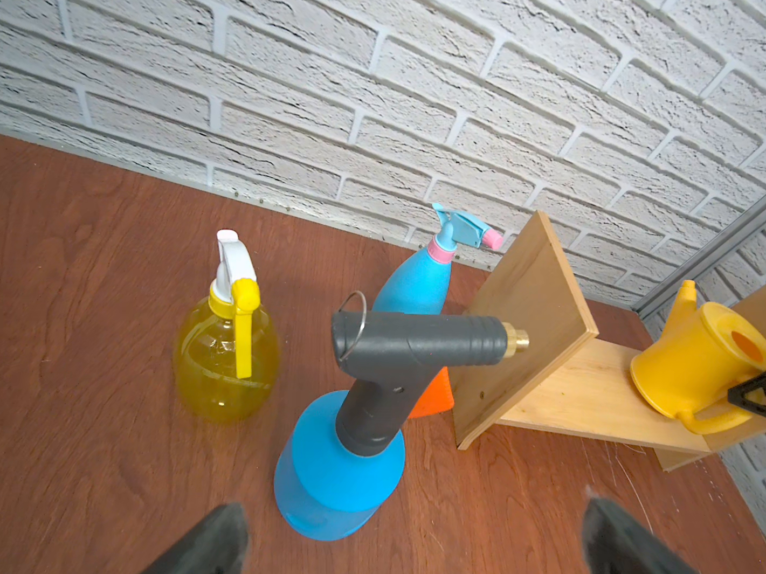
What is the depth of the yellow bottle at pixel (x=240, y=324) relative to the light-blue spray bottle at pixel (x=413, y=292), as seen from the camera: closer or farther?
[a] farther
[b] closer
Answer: [b] closer
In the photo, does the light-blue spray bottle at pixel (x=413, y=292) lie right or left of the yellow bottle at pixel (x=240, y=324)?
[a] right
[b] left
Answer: [a] right
